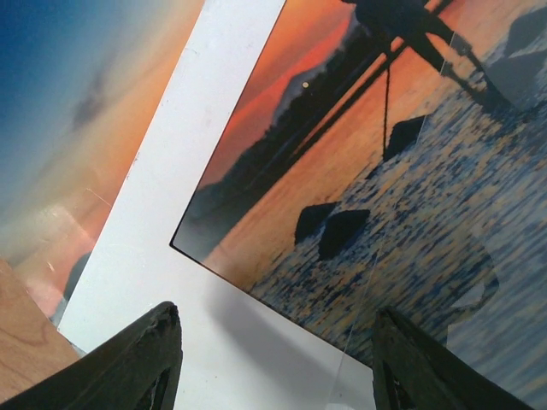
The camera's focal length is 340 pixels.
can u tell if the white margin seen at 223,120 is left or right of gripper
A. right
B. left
B
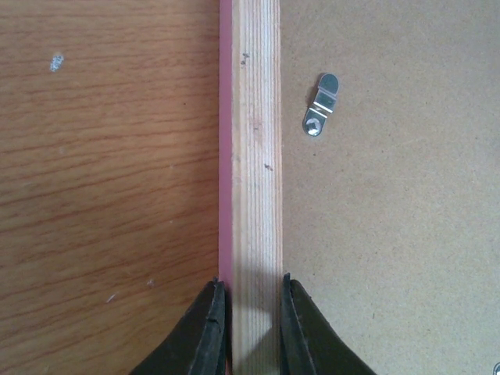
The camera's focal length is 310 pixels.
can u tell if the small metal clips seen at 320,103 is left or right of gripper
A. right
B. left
A
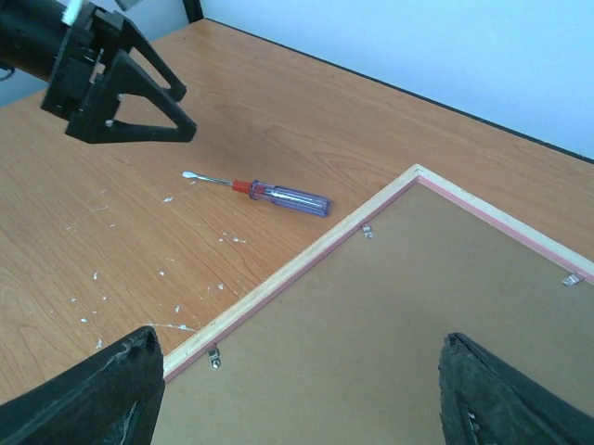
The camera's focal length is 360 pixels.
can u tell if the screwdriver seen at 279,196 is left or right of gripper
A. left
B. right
A
